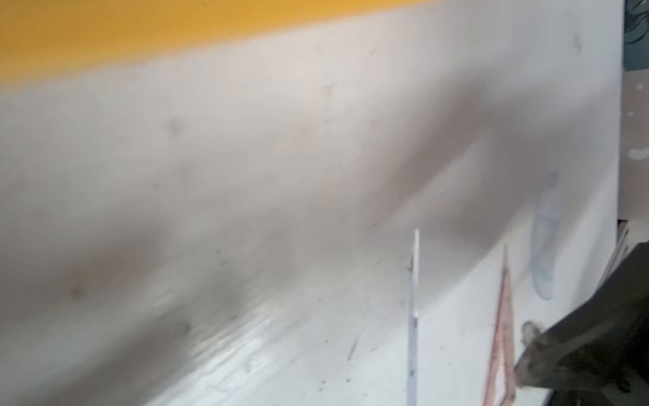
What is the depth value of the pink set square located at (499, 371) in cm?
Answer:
24.8 centimetres
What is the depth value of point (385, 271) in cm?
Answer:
16.3 centimetres
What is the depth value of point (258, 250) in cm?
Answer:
12.5 centimetres
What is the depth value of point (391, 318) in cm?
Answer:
16.8 centimetres
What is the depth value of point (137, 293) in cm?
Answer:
10.5 centimetres
